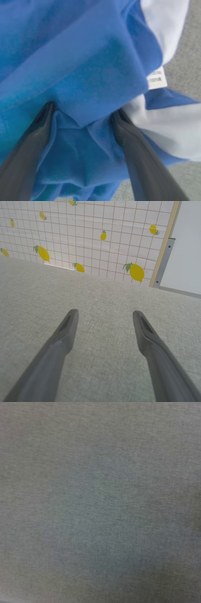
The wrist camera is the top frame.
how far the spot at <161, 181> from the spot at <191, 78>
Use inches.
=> ~3.4 inches
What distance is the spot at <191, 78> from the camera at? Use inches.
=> ~4.5 inches
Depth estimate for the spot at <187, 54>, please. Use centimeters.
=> ~11.3 centimeters
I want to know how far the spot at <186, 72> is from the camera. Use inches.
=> ~4.5 inches
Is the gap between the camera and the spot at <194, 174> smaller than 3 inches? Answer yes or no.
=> no
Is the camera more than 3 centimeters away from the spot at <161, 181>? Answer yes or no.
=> yes
